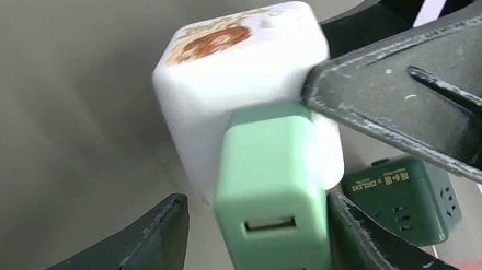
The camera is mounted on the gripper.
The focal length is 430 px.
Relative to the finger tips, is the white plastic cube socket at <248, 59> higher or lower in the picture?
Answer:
higher
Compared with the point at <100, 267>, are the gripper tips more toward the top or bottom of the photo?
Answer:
top
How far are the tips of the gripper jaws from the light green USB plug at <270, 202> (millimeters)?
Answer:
around 44 millimeters
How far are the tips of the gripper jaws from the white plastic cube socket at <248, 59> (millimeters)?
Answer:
around 50 millimeters
